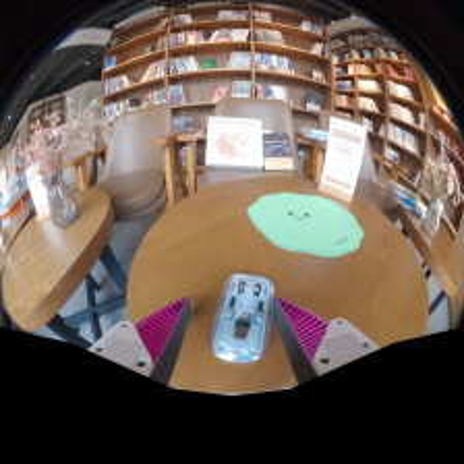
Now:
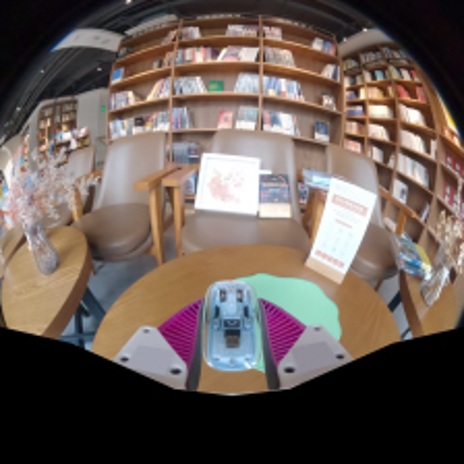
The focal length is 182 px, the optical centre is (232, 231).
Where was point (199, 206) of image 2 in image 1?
[209, 162]
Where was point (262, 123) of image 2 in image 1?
[255, 95]
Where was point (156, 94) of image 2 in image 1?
[150, 75]
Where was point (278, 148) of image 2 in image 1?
[277, 111]
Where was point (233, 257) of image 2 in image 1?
[256, 184]
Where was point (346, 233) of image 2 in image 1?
[348, 158]
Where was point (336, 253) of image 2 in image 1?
[342, 176]
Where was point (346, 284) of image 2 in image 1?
[356, 204]
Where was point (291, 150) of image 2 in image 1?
[288, 112]
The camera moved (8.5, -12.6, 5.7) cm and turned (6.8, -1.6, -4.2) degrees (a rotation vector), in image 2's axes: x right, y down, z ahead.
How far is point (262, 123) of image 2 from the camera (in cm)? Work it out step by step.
In image 1: (255, 95)
Lens distortion: too large to triangulate
Depth ≈ 152.2 cm
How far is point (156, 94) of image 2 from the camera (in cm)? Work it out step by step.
In image 1: (150, 75)
Lens distortion: too large to triangulate
Depth ≈ 135.0 cm
